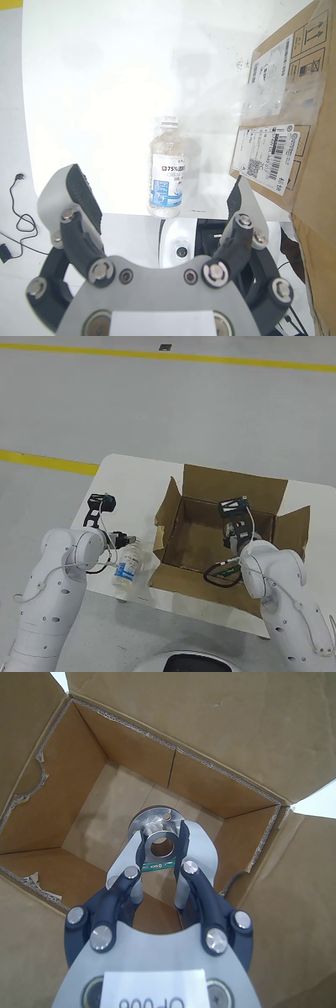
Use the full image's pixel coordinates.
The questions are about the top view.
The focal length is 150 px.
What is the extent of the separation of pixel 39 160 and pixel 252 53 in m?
0.46

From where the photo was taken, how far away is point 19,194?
90.5 cm

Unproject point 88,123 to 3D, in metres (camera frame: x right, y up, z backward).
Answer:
(-0.153, 0.086, -0.285)

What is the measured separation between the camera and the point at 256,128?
23.9cm

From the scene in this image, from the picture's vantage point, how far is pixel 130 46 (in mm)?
259

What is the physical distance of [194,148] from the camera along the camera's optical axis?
0.31m

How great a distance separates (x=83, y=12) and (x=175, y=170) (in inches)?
12.56

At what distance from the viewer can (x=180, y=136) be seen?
30.1 cm

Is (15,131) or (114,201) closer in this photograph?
(114,201)

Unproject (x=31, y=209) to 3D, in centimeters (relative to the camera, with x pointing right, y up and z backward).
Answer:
(-91.9, -28.2, -93.1)

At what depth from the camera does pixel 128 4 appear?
0.24 metres

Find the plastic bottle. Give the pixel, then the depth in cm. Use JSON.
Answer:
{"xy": [166, 178], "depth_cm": 24.9}

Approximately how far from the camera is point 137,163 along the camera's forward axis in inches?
12.19

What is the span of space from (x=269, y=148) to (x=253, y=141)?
0.140 feet

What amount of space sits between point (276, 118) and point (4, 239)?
1.65 metres

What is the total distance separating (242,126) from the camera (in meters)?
0.28
